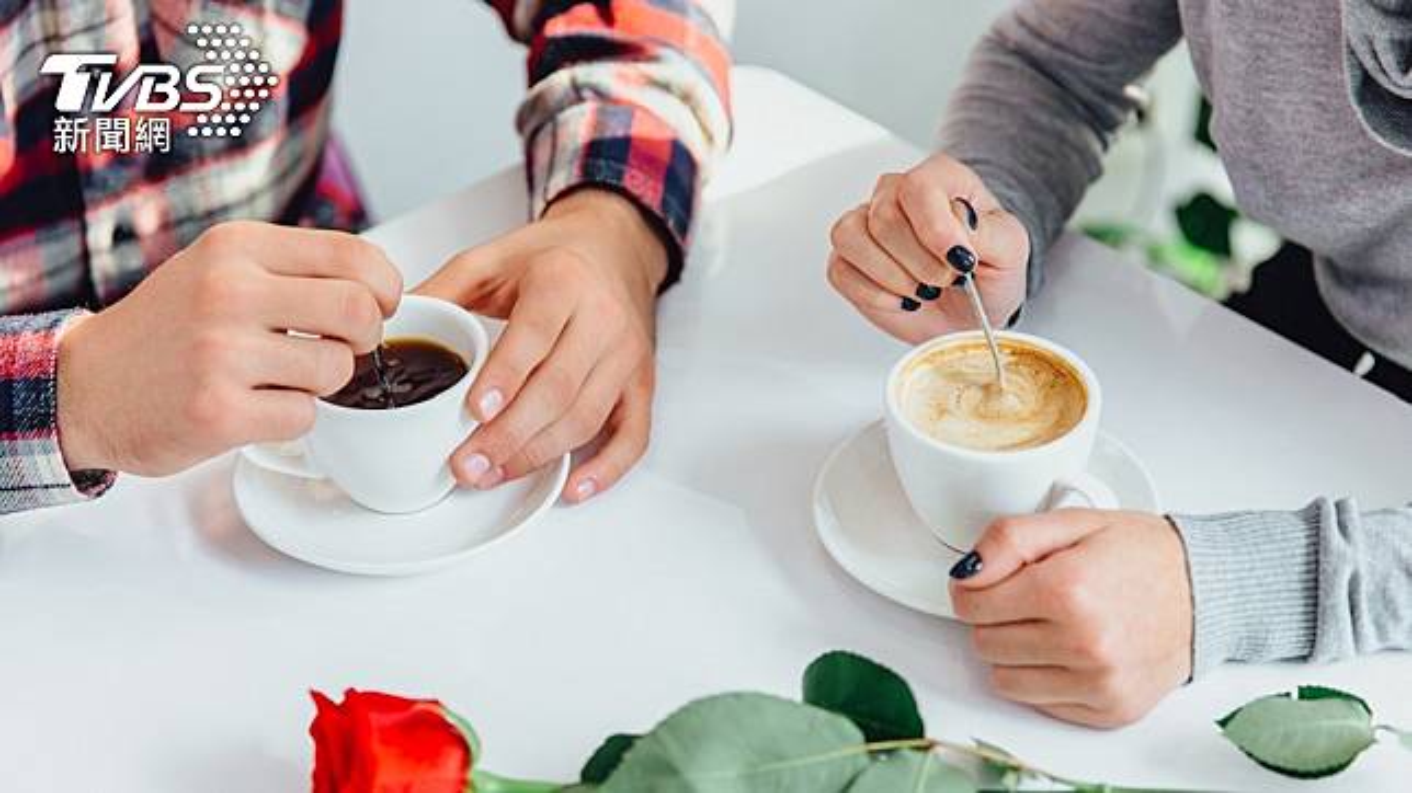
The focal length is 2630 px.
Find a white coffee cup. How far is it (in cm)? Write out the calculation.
Position in the image: (393, 432)
Edge pixels: (336, 485), (483, 327)
Size in pixels = √((483 - 336)² + (485 - 327)²) = 216 px
Actual size ≈ 9.6 cm
Distance = focal length × actual size / size in pixels = 2630 × 9.6 / 216 = 116.9 cm
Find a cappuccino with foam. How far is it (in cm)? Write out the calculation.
Position in the image: (981, 401)
Edge pixels: (900, 393), (1086, 399)
Size in pixels = √((1086 - 900)² + (399 - 393)²) = 186 px
Actual size ≈ 8.2 cm
Distance = focal length × actual size / size in pixels = 2630 × 8.2 / 186 = 115.9 cm
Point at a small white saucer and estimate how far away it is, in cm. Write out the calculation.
Position in the image: (902, 535)
Edge pixels: (818, 531), (1152, 487)
Size in pixels = √((1152 - 818)² + (531 - 487)²) = 337 px
Actual size ≈ 15.1 cm
Distance = focal length × actual size / size in pixels = 2630 × 15.1 / 337 = 117.8 cm
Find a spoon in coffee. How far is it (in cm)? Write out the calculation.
Position in the image: (985, 325)
Edge pixels: (965, 270), (1003, 391)
Size in pixels = √((1003 - 965)² + (391 - 270)²) = 127 px
Actual size ≈ 5.7 cm
Distance = focal length × actual size / size in pixels = 2630 × 5.7 / 127 = 118.0 cm
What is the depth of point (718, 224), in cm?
140.9
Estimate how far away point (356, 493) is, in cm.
119.4
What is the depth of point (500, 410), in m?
1.199
